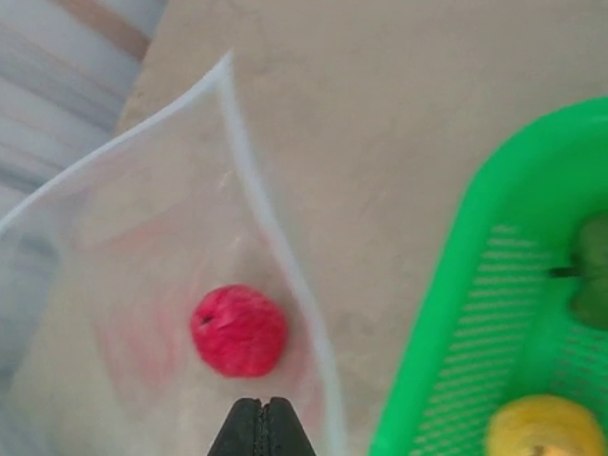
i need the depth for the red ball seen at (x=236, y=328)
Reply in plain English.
39.6 cm.
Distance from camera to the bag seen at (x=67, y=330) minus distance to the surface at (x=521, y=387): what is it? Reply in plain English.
The gap is 25.3 cm.
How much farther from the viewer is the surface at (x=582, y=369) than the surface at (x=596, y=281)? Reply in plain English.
By about 4.4 cm.
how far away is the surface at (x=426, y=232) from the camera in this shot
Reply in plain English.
About 39.9 cm.
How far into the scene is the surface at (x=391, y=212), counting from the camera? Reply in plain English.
Close to 41.8 cm.
